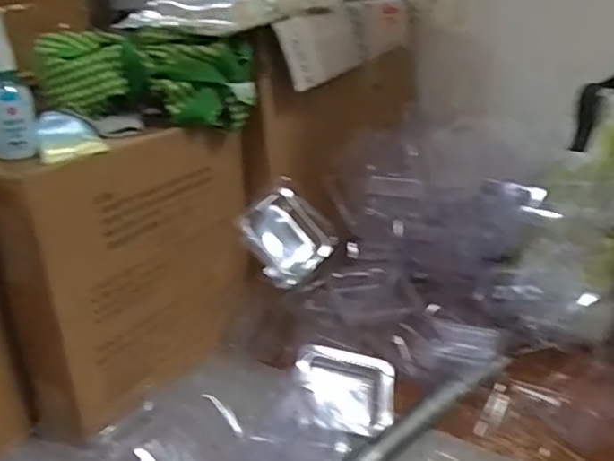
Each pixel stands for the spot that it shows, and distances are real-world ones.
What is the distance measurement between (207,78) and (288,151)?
0.15 m

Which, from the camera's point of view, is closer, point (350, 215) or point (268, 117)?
point (268, 117)

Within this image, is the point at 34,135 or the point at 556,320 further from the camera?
the point at 556,320

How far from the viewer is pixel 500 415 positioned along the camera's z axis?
0.59 meters

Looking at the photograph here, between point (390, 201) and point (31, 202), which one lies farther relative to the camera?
point (390, 201)

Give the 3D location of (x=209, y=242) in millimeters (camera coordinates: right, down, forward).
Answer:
(-111, 14, 698)

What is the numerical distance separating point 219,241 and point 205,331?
0.11 metres

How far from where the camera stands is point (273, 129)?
0.70 meters

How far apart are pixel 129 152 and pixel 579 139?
1.705 ft

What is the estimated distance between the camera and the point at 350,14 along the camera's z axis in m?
0.76

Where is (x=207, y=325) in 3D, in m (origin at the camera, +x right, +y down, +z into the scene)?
(-0.117, 0.111, 0.725)

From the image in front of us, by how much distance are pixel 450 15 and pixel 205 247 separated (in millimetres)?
497

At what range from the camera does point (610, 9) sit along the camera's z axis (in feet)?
2.44

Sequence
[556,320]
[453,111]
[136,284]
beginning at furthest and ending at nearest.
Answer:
1. [453,111]
2. [556,320]
3. [136,284]

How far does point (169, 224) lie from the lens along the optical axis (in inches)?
25.07

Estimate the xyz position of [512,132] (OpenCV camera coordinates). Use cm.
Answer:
(27.9, -13.3, 83.9)

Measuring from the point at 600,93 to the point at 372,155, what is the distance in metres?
0.27

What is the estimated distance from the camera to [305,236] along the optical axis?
747mm

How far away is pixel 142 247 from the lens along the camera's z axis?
0.62 meters

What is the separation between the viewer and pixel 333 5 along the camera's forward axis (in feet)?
2.40

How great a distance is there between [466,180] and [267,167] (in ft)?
0.93

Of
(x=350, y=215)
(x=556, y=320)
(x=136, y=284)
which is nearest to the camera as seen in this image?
(x=136, y=284)

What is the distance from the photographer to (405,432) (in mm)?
567
